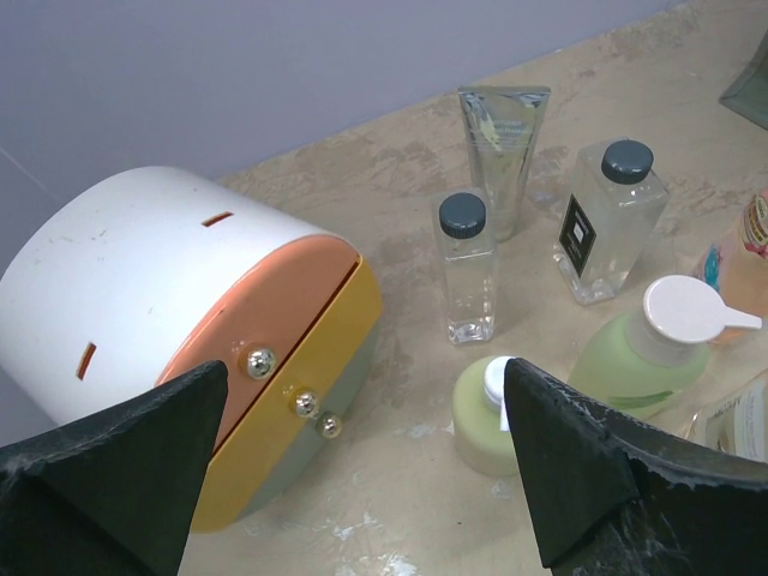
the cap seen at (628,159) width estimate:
0.035 m
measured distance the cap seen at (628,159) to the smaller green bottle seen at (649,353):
0.150 m
